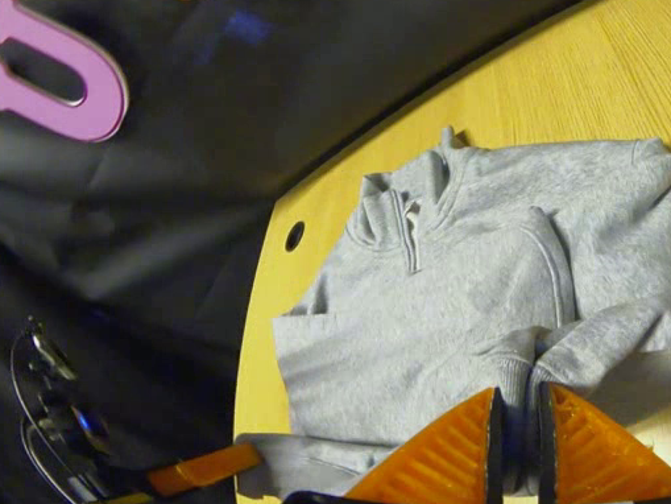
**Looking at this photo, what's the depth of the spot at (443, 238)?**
0.372 metres from the camera.

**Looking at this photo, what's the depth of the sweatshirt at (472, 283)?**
0.297 metres from the camera.

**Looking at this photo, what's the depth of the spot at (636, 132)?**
0.249 metres from the camera.

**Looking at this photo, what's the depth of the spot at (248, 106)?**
0.522 metres from the camera.

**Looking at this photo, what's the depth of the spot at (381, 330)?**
0.378 metres from the camera.

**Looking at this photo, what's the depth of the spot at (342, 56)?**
0.452 metres from the camera.

